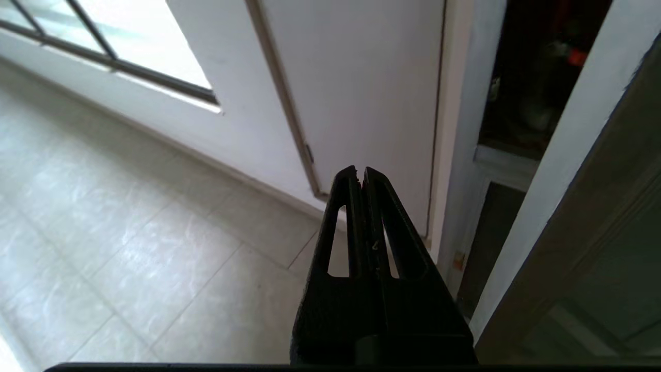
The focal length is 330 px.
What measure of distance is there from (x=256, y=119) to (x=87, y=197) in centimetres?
149.4

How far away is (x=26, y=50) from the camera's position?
2.80m

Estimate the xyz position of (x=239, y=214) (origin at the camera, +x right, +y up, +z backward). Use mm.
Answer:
(-490, -140, -1766)

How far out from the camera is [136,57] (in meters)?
1.75

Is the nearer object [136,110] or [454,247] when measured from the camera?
[454,247]

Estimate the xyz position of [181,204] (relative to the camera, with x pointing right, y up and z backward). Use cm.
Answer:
(-85.5, -9.2, -189.1)

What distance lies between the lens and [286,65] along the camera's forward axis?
1015 mm

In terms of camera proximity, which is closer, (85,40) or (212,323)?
(212,323)

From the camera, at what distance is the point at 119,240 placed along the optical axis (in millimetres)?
1818

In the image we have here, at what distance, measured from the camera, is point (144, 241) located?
5.847ft

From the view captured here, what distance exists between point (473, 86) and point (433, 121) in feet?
1.25

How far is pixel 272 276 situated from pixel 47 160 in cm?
209.0

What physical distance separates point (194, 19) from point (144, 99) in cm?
106.8

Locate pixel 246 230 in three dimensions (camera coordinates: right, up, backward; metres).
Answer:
(-0.437, -0.212, -1.697)

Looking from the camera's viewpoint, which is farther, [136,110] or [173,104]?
[136,110]

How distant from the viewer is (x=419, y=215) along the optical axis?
119.2cm

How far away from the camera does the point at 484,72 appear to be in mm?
445

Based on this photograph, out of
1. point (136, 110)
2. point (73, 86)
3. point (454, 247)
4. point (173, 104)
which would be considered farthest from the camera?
point (73, 86)

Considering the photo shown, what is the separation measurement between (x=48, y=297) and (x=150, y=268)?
0.55 metres

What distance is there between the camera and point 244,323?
4.629ft

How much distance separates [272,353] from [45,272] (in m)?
1.40

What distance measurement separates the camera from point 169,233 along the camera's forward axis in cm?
177.9

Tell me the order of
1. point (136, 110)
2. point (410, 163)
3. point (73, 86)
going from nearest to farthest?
point (410, 163), point (136, 110), point (73, 86)
